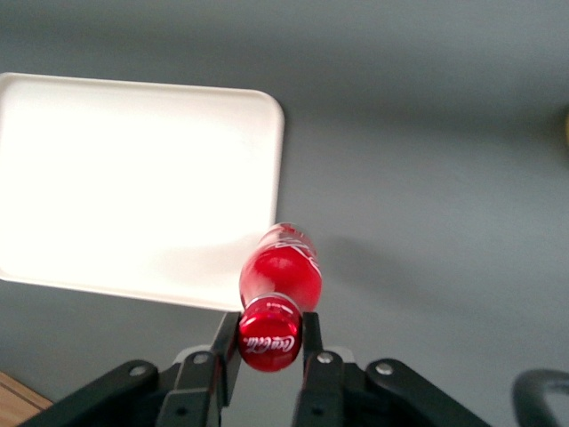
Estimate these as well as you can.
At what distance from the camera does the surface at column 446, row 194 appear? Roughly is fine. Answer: ~40 cm
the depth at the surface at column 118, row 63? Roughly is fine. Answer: ~42 cm
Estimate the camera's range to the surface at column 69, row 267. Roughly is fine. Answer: ~44 cm
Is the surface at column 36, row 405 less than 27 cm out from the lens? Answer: nope
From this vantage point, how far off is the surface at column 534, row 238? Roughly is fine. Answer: ~39 cm
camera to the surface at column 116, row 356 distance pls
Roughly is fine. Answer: ~44 cm
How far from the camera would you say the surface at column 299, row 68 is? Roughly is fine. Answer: ~40 cm
